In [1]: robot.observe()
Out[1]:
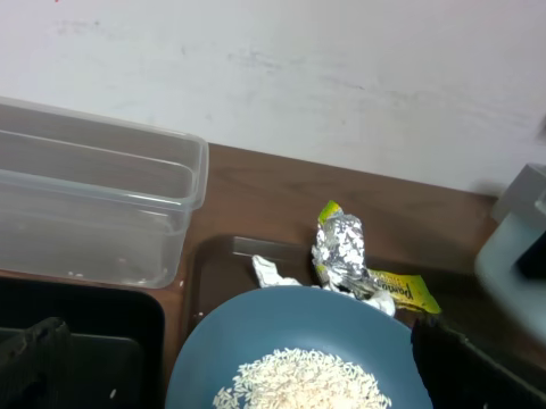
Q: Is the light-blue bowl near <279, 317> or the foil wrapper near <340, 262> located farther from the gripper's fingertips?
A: The foil wrapper.
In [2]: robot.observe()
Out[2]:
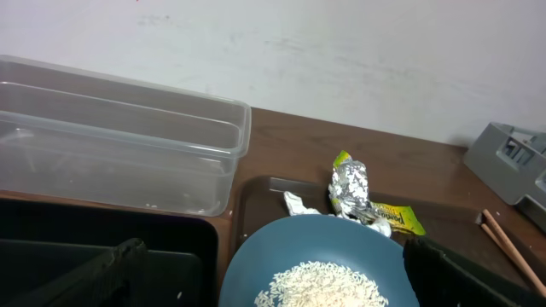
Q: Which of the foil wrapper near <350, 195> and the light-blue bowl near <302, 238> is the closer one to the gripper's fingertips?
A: The light-blue bowl.
